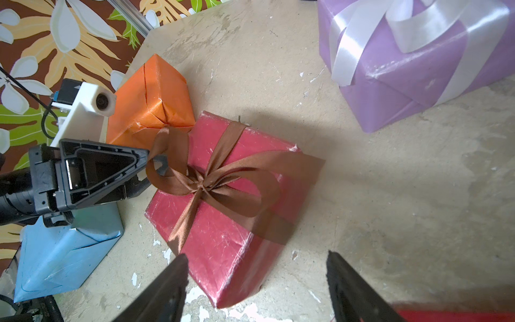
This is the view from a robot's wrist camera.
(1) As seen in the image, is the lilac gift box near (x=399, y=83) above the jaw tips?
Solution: yes
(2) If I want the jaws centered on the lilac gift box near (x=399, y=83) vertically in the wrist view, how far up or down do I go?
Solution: 7.5 centimeters up
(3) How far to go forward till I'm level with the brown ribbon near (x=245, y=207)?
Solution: 4.8 centimeters
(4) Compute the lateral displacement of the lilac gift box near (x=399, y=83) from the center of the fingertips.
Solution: 10.9 centimeters right
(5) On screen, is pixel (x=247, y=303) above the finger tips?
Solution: no
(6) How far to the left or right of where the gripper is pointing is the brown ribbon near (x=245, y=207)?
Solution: 0.9 centimeters left
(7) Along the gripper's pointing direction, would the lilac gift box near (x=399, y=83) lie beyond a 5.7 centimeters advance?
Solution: yes
